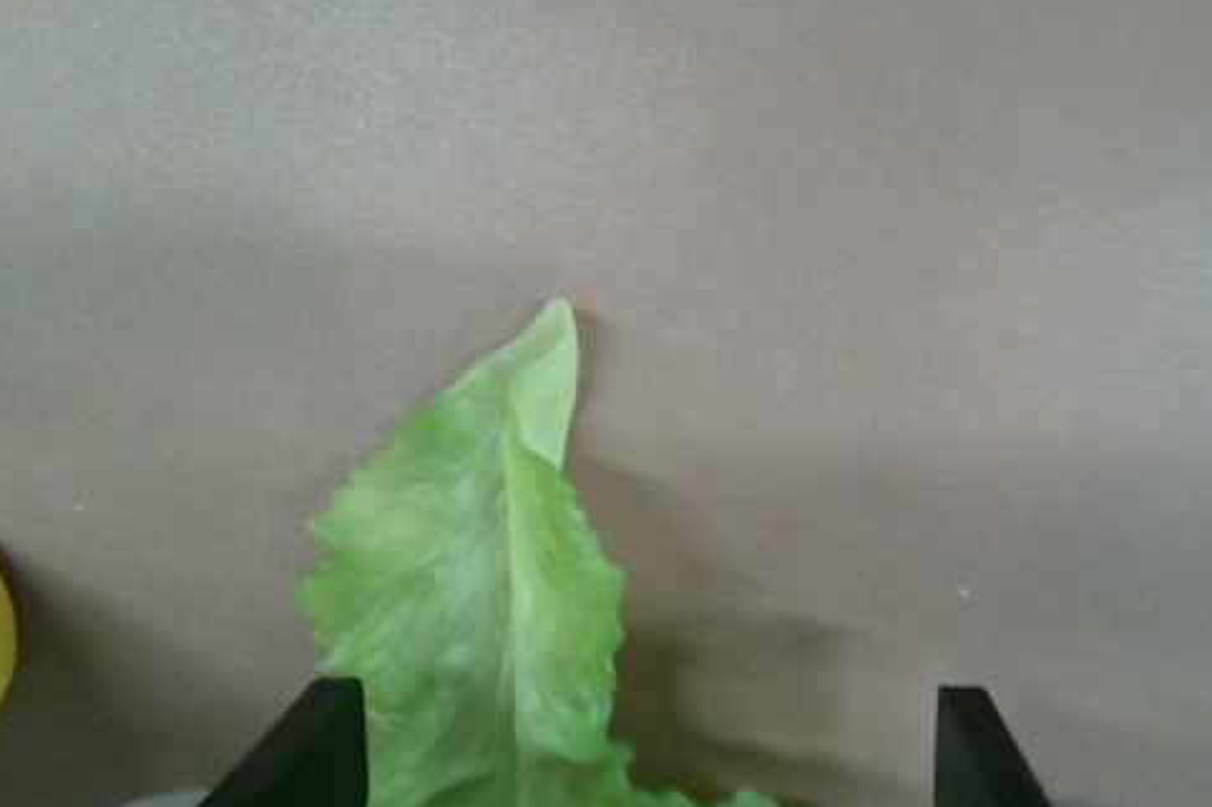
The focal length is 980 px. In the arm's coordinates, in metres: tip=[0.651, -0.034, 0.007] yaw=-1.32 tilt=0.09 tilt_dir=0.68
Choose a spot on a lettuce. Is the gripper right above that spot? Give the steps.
Lettuce: pixel (461, 594)
Spot straight below the gripper: (663, 687)
Error right in the image ≈ -0.032 m
Error up in the image ≈ 0.021 m
Image right, in the arm's axes = (cos(yaw), sin(yaw)) = (cos(-1.32), sin(-1.32)) = (0.248, -0.969)
Image up, in the arm's axes = (-sin(yaw), cos(yaw)) = (0.969, 0.248)
Move = error right × image right + error up × image up = -0.032 × (0.248, -0.969) + 0.021 × (0.969, 0.248) = (0.012, 0.036) m
Target = tip + move = (0.651, -0.034) + (0.012, 0.036) = (0.663, 0.002) m
Distance to move = √(0.012² + 0.036²) = 0.038 m
Lined up (within 0.02 m)? 0.038 ≥ 0.02, so no
